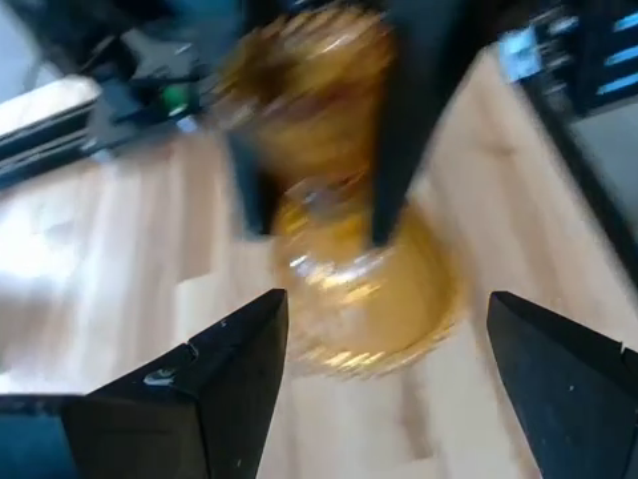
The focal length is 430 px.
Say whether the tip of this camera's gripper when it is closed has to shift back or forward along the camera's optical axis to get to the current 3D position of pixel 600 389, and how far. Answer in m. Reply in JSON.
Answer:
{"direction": "back", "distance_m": 0.045}

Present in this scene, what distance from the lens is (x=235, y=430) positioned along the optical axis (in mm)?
72

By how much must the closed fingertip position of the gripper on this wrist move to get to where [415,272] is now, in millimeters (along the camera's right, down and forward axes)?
(11, -10, 21)

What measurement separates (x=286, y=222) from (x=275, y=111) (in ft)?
0.114

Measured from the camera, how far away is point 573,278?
0.260 meters

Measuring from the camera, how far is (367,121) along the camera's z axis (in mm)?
95

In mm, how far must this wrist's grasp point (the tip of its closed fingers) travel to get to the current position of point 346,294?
22

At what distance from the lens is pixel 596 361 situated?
0.215 ft

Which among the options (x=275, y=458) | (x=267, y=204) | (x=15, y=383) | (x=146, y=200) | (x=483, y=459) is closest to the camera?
(x=267, y=204)

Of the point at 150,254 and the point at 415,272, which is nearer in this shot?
the point at 415,272

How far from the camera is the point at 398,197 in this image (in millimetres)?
100

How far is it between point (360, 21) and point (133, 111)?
1.430 ft

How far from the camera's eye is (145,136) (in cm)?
48.1

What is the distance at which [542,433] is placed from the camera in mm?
80

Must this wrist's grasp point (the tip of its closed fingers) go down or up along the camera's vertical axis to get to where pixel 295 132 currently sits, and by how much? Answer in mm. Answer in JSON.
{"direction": "up", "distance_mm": 43}

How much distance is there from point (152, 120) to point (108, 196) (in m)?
0.092

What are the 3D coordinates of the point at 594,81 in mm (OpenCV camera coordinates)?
(325, -186, 482)

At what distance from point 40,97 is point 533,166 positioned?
641 mm

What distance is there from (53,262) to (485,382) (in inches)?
16.35

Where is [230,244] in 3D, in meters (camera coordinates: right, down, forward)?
(-0.075, 0.004, 0.376)

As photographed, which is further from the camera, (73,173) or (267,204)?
(73,173)

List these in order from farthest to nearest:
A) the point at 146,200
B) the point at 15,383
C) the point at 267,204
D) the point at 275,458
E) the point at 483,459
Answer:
the point at 146,200, the point at 15,383, the point at 275,458, the point at 483,459, the point at 267,204

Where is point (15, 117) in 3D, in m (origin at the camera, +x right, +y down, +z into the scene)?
(-0.408, -0.164, 0.610)

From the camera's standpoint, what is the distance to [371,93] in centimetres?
9.3

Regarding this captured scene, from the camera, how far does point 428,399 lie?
0.842 feet

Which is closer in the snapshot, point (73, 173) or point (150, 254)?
point (150, 254)
